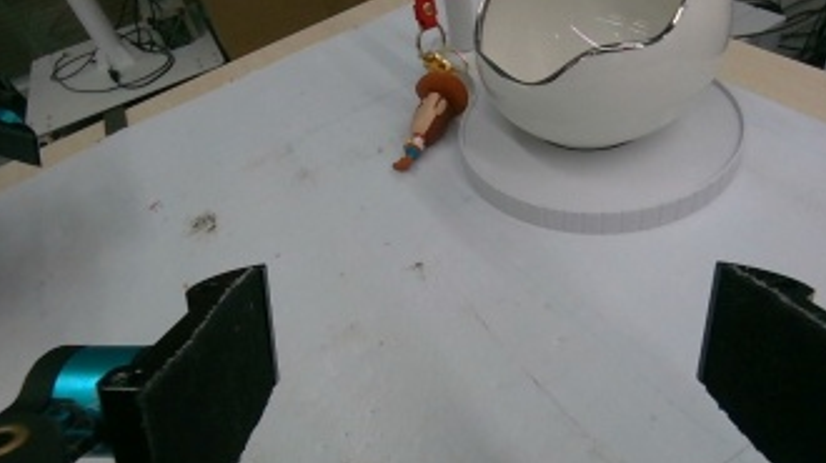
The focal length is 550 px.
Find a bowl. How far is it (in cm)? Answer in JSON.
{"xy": [591, 58], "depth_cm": 24.5}
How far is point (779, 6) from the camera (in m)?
1.57
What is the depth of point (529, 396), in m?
0.23
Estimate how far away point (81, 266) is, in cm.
35.2
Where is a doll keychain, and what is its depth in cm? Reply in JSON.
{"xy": [444, 91], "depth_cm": 35.9}
